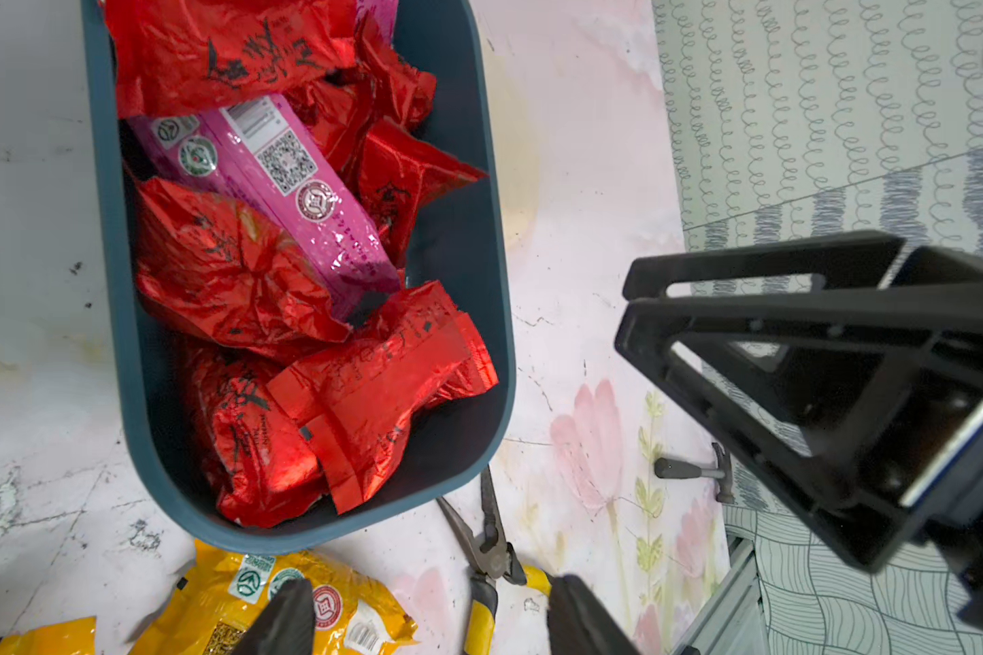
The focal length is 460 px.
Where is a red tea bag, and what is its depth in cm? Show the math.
Pixel: (229, 282)
Edge pixels: (218, 342), (258, 212)
Apparent span = √((258 - 218)² + (342 - 212)²) = 136 px
Real span ≈ 4.5 cm
Distance from the camera = focal length × real span / apparent span = 460 × 4.5 / 136 = 15.2 cm
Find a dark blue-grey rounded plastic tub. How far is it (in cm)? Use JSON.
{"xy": [456, 251], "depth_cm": 24.6}
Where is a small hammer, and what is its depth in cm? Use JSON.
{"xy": [673, 469], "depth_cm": 45.4}
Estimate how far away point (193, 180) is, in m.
0.17
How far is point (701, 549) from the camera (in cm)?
49.8
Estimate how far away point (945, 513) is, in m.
0.11
